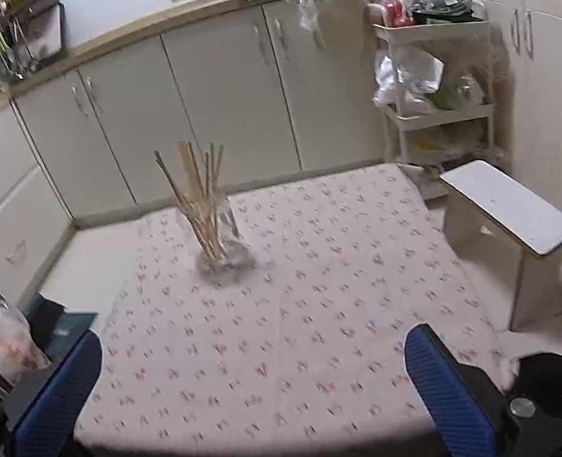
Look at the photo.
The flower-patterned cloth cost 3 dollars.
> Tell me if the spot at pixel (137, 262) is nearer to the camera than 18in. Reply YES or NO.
NO.
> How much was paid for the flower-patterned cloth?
3 dollars
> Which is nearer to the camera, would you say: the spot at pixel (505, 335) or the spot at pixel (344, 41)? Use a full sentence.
Of the spot at pixel (505, 335) and the spot at pixel (344, 41), the lower depth value goes to the spot at pixel (505, 335).
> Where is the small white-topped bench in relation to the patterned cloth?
The bench is next to the cloth, on its right side.
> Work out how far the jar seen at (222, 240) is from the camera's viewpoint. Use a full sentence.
The jar seen at (222, 240) is at a depth of 22.5in.
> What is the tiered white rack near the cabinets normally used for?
It is normally used for storing and organizing household items on its shelves.
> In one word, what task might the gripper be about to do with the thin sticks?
Grasping
